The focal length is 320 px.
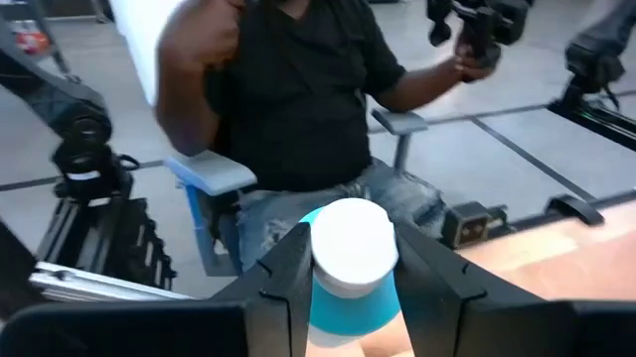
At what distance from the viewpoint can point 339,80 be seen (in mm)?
648

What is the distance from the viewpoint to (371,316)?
10.0 centimetres

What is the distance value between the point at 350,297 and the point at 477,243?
376 millimetres

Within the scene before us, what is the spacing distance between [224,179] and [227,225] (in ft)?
0.46

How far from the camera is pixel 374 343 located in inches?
12.48

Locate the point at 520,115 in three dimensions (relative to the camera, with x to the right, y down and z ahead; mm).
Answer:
(1756, -563, 2775)

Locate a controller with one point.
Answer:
[475,29]

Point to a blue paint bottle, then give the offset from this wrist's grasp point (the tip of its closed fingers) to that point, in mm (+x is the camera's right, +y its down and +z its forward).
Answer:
[347, 297], offset (-2, 17, -12)

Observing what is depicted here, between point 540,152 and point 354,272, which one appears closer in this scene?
point 354,272

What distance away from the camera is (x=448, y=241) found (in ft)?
1.28

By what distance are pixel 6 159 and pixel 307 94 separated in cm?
264.5

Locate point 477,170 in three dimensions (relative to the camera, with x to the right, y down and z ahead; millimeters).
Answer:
(1041, -64, 2098)

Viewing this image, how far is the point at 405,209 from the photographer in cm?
73.0

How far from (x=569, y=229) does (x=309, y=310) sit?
0.50 metres

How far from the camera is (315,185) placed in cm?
70.0

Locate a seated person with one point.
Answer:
(288,99)

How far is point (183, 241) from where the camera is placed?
141.5 cm

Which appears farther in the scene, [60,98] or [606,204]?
[606,204]

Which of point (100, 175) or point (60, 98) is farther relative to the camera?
point (100, 175)

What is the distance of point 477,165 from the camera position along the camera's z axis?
2.14 m
